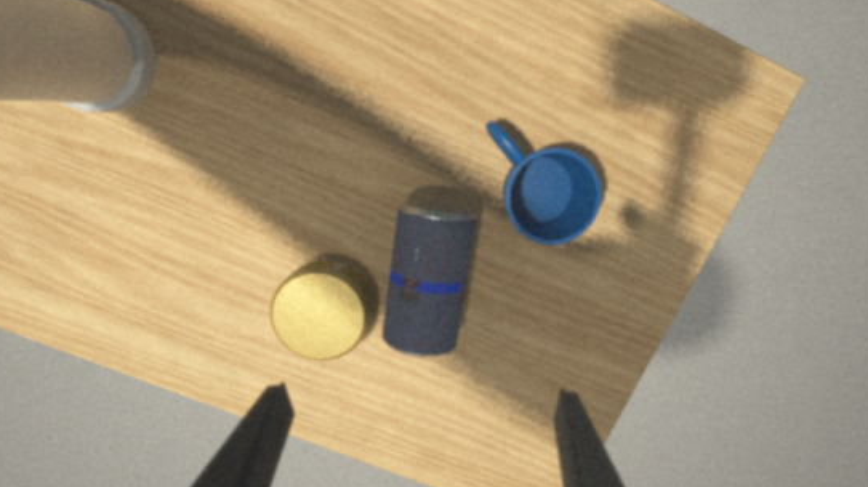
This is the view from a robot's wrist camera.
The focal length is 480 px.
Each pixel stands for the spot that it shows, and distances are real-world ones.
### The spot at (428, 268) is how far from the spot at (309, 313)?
roughly 12 cm

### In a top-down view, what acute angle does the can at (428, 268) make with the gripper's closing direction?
roughly 83 degrees

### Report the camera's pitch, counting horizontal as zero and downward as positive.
roughly 78 degrees

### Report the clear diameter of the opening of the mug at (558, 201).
roughly 7 cm

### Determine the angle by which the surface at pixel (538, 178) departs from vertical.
roughly 90 degrees

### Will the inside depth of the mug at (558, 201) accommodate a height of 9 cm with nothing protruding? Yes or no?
no

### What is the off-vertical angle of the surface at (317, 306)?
roughly 90 degrees

